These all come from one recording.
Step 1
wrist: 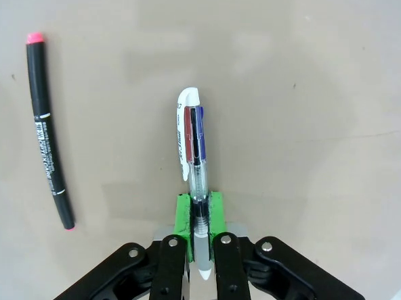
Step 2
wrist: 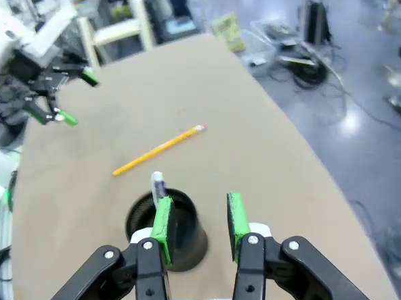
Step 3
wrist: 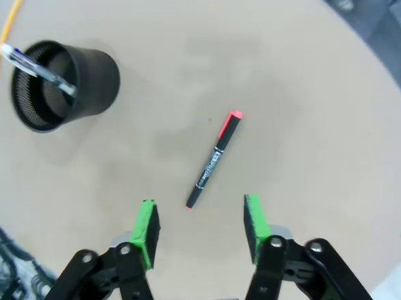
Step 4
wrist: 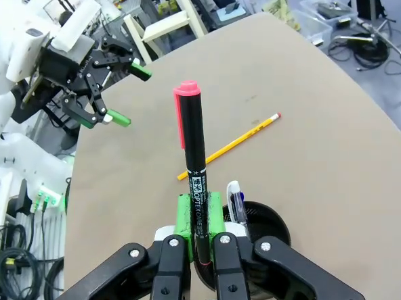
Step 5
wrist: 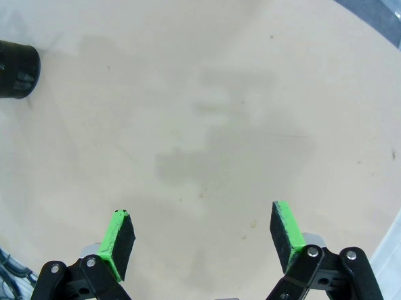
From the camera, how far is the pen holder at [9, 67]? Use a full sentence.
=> The z-distance from the camera to the pen holder at [9, 67] is 219 mm.
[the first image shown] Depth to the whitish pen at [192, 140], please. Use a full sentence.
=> The depth at the whitish pen at [192, 140] is 125 mm.
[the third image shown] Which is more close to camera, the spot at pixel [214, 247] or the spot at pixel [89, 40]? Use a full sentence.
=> The nearer to the camera, of the spot at pixel [214, 247] and the spot at pixel [89, 40], is the spot at pixel [89, 40].
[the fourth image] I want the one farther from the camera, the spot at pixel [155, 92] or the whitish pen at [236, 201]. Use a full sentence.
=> Between the whitish pen at [236, 201] and the spot at pixel [155, 92], the one that lies farther from the camera is the spot at pixel [155, 92].
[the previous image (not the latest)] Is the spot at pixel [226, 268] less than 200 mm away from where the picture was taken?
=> Yes
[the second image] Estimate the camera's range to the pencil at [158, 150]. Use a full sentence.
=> The pencil at [158, 150] lies at roughly 432 mm from the camera.
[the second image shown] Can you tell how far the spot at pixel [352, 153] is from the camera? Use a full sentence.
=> Relative to the camera, the spot at pixel [352, 153] sits at a depth of 1369 mm.
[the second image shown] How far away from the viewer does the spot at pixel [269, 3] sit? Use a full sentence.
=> From where the picture was taken, the spot at pixel [269, 3] is about 2828 mm away.
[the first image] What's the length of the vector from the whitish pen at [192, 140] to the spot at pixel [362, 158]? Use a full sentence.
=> The distance from the whitish pen at [192, 140] to the spot at pixel [362, 158] is 114 mm.
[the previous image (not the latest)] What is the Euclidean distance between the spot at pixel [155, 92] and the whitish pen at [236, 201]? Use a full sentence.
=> The spot at pixel [155, 92] and the whitish pen at [236, 201] are 404 mm apart.
